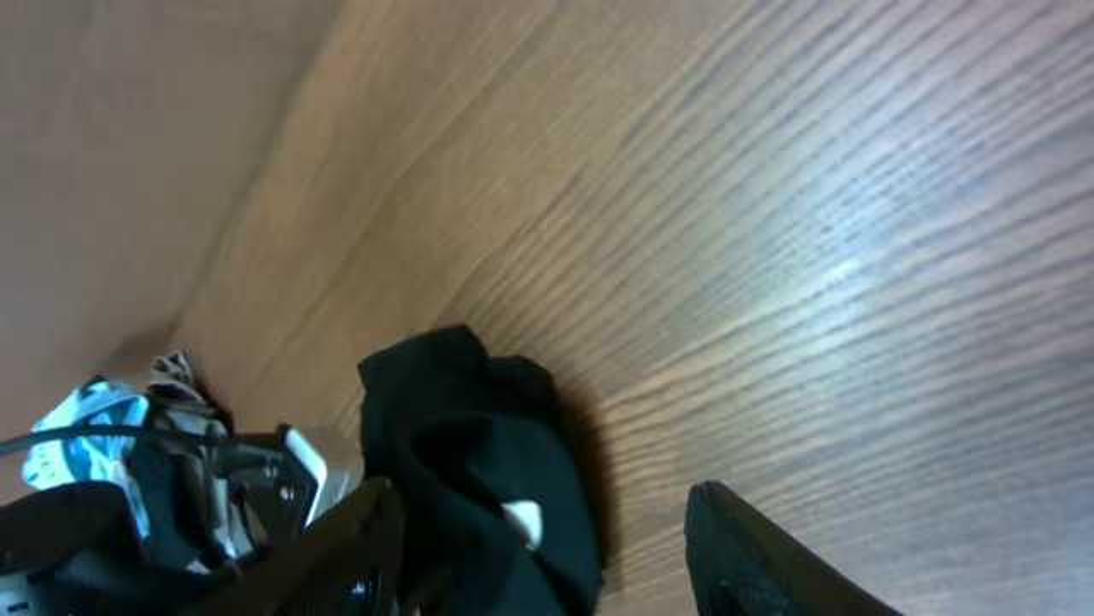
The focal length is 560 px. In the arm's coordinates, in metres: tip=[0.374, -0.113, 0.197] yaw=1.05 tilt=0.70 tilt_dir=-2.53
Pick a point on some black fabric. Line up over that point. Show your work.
Black fabric: pixel (462, 435)
Where the gripper would land: (811, 328)
Offset right in the picture: about -0.183 m
Offset up in the picture: about -0.083 m
Picture right, in the arm's axes = (cos(yaw), sin(yaw)) = (cos(1.05), sin(1.05)) = (0.498, 0.867)
Picture up, in the arm's axes = (-sin(yaw), cos(yaw)) = (-0.867, 0.498)
Move = offset right * picture right + offset up * picture up = -0.183 * (0.498, 0.867) + (-0.083) * (-0.867, 0.498) = (-0.019, -0.200) m
Goal = tip + move = (0.374, -0.113) + (-0.019, -0.200) = (0.355, -0.313) m
Length of the move = sqrt((-0.019)^2 + (-0.200)^2) = 0.201 m
Already lined up (within 0.02 m)? 0.201 >= 0.02, so no
